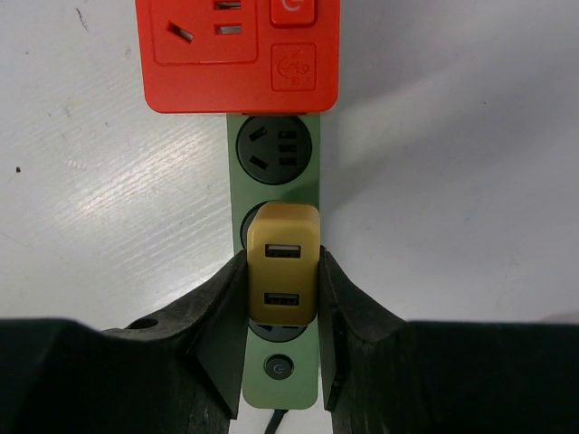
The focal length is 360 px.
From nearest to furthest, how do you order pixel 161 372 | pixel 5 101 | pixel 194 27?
pixel 161 372 → pixel 194 27 → pixel 5 101

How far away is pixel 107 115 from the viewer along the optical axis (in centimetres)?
20.1

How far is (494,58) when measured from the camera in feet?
0.606

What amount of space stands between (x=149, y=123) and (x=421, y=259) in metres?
0.178

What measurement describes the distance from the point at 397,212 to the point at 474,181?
0.046 meters

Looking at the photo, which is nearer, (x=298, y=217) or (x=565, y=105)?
(x=298, y=217)

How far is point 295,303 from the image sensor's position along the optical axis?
0.089m

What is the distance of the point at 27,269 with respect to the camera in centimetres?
22.8

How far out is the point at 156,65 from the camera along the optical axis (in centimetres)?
10.4

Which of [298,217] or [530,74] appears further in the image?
[530,74]

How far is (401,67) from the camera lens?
0.616 ft

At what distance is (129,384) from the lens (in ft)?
0.099

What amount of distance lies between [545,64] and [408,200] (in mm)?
99

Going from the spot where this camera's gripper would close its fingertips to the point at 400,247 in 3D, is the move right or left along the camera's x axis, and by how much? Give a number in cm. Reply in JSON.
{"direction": "right", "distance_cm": 6.7}

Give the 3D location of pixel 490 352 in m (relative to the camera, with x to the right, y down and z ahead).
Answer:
(0.018, 0.013, 0.033)

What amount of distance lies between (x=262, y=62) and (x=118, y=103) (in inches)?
5.32

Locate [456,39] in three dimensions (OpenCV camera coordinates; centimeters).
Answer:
(8.3, -9.2, 18.3)

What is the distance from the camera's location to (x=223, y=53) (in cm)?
10.1

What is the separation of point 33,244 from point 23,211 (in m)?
0.022

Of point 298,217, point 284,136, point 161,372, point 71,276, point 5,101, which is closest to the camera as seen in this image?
point 161,372

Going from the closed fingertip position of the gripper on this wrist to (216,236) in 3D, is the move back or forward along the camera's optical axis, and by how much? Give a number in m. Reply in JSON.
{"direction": "forward", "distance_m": 0.067}

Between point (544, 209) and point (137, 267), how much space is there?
247 millimetres

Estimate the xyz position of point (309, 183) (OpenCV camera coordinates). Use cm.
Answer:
(0.7, -1.6, 17.9)

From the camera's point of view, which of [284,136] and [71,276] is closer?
[284,136]

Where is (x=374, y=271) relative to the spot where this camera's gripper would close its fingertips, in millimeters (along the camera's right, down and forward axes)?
(53, 16, 68)

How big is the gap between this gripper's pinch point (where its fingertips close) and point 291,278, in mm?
42

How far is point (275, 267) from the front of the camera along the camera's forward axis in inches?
4.75
